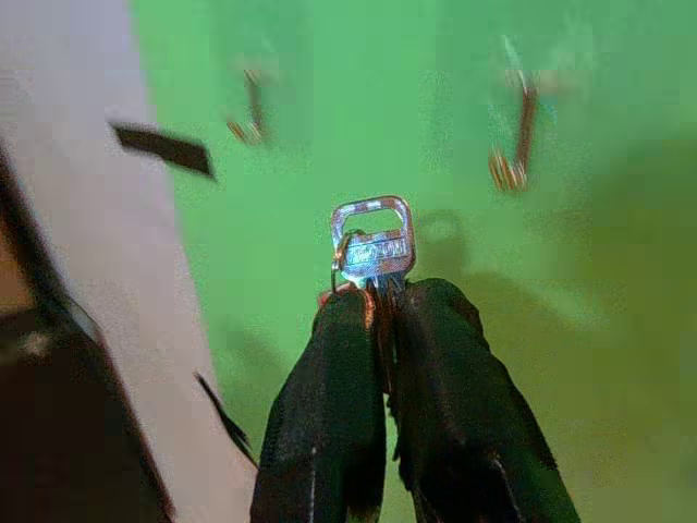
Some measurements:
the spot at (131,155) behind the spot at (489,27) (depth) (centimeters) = 17.1
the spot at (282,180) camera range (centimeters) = 17.8
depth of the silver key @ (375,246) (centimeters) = 10.5
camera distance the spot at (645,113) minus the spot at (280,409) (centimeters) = 2.2
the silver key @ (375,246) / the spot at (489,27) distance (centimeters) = 5.9
